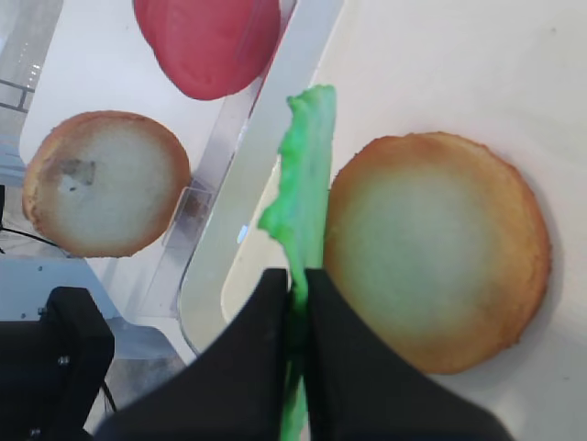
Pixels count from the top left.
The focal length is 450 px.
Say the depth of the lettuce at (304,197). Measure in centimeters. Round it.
12 centimeters.
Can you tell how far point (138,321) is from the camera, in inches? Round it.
13 inches.
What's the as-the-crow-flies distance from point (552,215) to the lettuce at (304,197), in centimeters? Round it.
10 centimeters.
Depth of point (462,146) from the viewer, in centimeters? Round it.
17 centimeters.
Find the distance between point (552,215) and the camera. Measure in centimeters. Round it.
17 centimeters.
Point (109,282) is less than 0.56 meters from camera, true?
Yes.
